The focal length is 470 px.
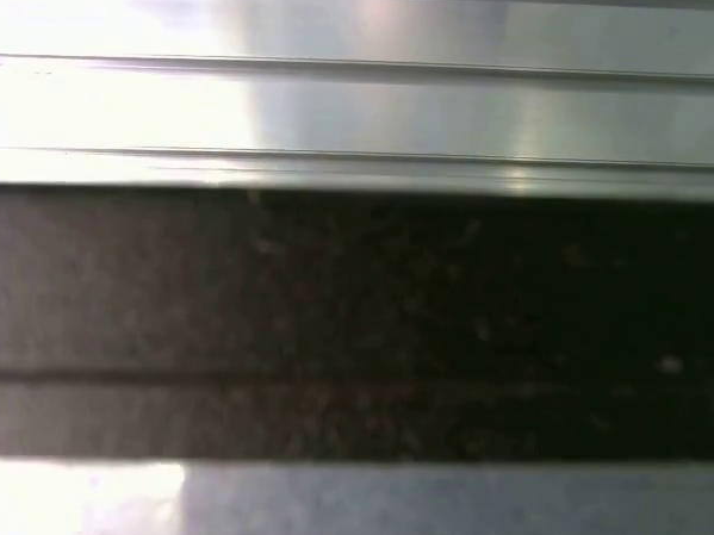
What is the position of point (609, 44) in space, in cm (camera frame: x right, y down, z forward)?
(11.1, -9.8, 20.7)

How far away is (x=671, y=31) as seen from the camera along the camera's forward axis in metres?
0.208

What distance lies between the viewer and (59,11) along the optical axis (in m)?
0.200

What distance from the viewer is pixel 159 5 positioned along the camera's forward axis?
0.202 meters

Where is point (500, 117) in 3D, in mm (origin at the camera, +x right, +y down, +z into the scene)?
(63, -66, 208)

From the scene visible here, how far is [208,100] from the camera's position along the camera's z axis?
0.672 feet

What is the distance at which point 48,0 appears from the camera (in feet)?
0.657

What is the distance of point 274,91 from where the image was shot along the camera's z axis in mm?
205

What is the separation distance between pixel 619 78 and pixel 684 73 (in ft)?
0.095

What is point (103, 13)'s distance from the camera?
0.660ft

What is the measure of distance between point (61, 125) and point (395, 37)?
150mm

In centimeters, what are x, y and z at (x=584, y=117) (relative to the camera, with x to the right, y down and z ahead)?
(10.1, -6.7, 20.9)

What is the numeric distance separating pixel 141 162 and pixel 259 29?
7.7 cm

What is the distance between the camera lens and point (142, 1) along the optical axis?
20.2 cm

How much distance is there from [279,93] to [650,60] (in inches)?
6.45

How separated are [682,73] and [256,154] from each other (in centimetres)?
19.1

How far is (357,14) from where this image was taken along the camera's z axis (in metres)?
0.205
